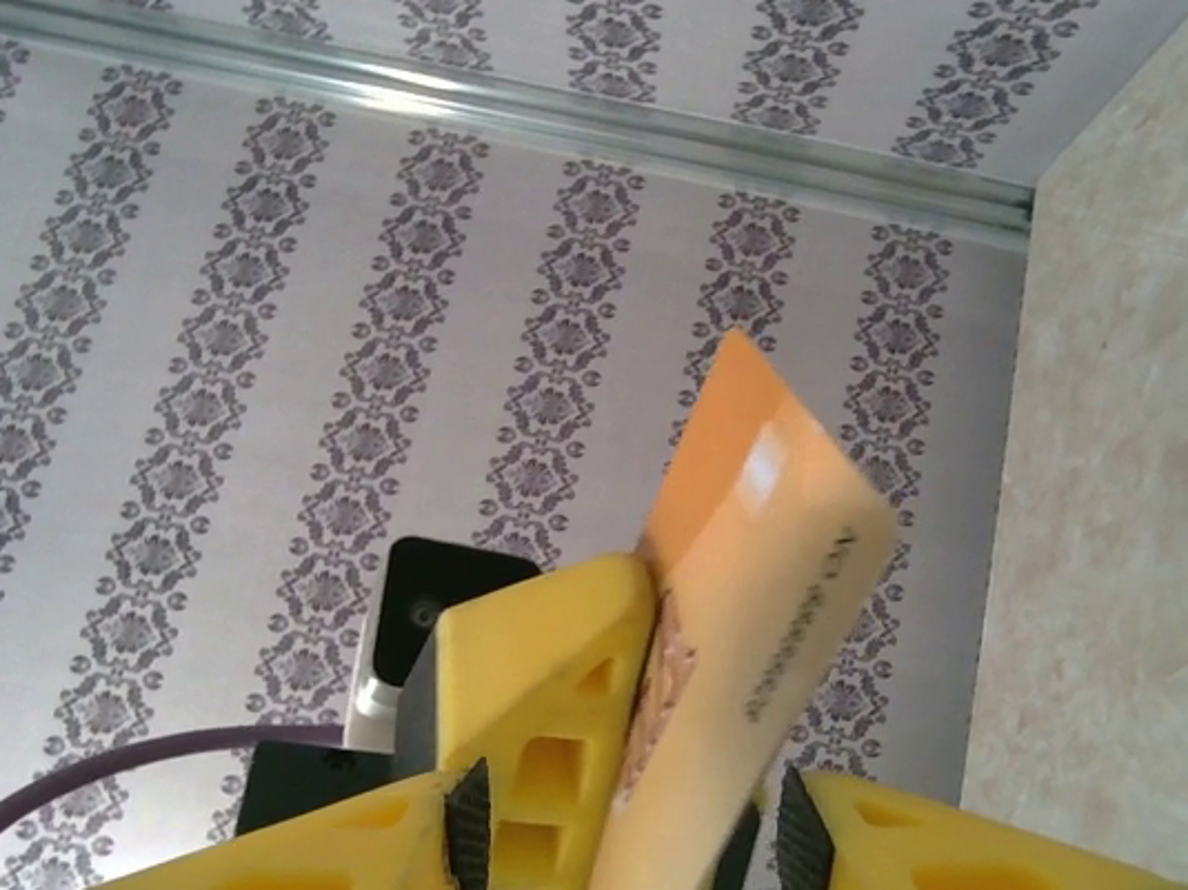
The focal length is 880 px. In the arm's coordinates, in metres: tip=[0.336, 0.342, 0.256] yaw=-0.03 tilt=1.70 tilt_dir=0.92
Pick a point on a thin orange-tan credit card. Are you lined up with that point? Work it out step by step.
Thin orange-tan credit card: at (751, 584)
Going straight down, the gripper lands at: (720, 831)
Error right in the image ≈ 0.026 m
Error up in the image ≈ 0.003 m
Image right, in the arm's axes = (cos(yaw), sin(yaw)) = (cos(-0.03), sin(-0.03)) = (1.000, -0.030)
Image up, in the arm's axes = (-sin(yaw), cos(yaw)) = (0.030, 1.000)
Move = error right × image right + error up × image up = 0.026 × (1.000, -0.030) + 0.003 × (0.030, 1.000) = (0.026, 0.002) m
Goal = tip + move = (0.336, 0.342) + (0.026, 0.002) = (0.362, 0.344) m
Length of the move = √(0.026² + 0.002²) = 0.026 m
Lined up (within 0.02 m)? 0.026 ≥ 0.02, so no
